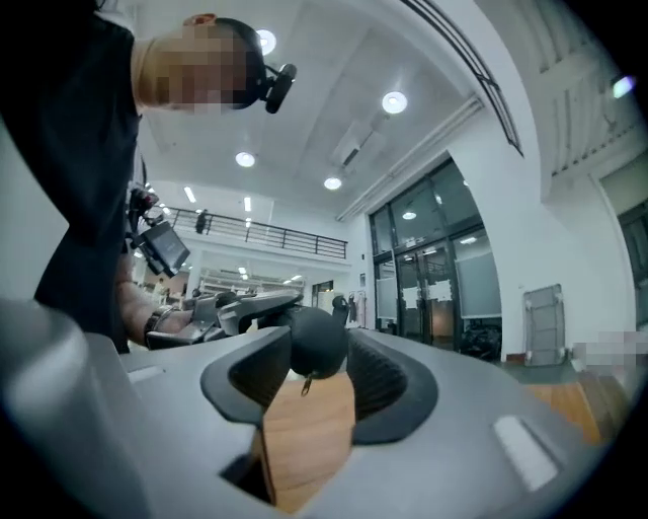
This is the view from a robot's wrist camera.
Distance from camera: which is greater, the spot at [435, 338] or the spot at [354, 246]? Reply in plain English.

The more distant is the spot at [354, 246].

How far does the camera sit from the spot at [440, 278], in cm? Reply in plain English.

The camera is 283 centimeters from the spot at [440, 278].

Which is farther from the spot the photo was taken from, the spot at [415, 129] or the spot at [311, 246]? Reply in plain English.

The spot at [311, 246] is further away.

The spot at [335, 255] — depth, in cm? Reply in plain English.

Its depth is about 533 centimeters.

